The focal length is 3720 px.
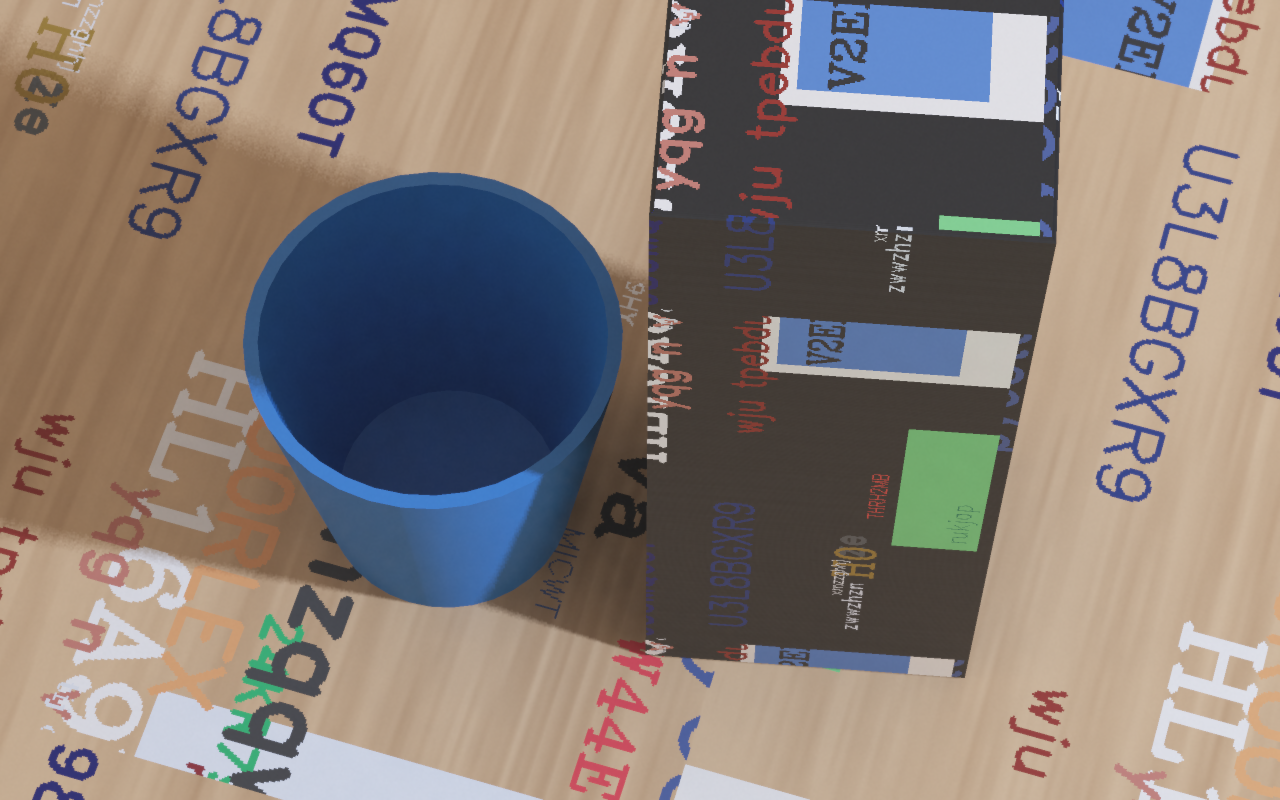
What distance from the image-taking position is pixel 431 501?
73.9cm

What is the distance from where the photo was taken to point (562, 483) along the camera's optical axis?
762 millimetres

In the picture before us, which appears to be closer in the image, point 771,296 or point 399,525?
point 771,296

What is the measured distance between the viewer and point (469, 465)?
82.3 centimetres

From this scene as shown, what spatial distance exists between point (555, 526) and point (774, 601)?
0.052 metres

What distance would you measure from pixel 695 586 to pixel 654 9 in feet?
0.562

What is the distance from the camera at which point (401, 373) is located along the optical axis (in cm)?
82.2

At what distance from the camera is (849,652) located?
79.7 centimetres

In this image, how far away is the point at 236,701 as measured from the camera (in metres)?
0.803

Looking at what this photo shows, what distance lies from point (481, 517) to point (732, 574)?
2.14 inches

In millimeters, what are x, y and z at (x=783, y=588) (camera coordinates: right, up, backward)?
(30, -39, -769)

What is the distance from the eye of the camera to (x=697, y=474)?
0.723 meters

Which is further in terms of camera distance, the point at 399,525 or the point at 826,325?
the point at 399,525

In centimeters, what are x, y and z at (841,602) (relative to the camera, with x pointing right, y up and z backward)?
(4.2, -4.2, -77.3)

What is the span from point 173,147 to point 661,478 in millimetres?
193

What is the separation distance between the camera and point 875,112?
25.22 inches

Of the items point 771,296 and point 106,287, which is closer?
point 771,296
